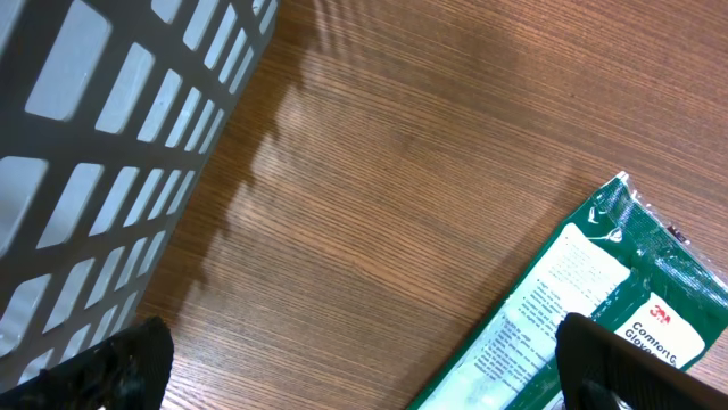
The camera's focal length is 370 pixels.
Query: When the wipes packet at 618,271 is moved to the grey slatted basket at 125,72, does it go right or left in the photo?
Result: Left.
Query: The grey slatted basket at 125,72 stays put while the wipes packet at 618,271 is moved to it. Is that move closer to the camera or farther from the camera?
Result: Closer.
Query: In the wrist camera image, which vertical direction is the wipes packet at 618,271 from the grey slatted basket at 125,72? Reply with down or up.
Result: Down.
